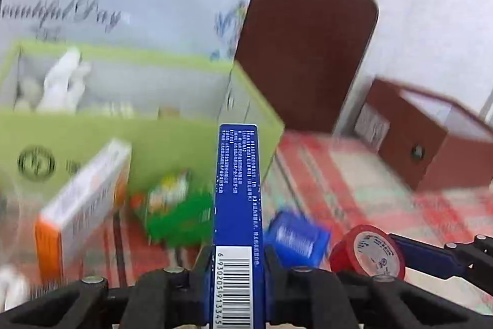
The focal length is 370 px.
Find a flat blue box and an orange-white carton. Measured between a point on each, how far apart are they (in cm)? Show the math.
Flat blue box: at (237, 225), depth ≈ 13.5 cm
Orange-white carton: at (84, 210), depth ≈ 24.3 cm
Gap in the image plane ≈ 10.8 cm
Depth gap = 24.3 − 13.5 = 10.8 cm
Straight-line distance = √(gap in the image plane² + depth gap²) = √(10.8² + 10.8²) = 15.3 cm
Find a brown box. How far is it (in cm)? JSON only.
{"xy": [434, 134], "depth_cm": 48.1}
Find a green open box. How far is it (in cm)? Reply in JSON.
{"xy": [124, 124], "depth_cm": 29.9}
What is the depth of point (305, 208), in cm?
42.0
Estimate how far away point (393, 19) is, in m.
0.548
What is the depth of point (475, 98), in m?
0.751
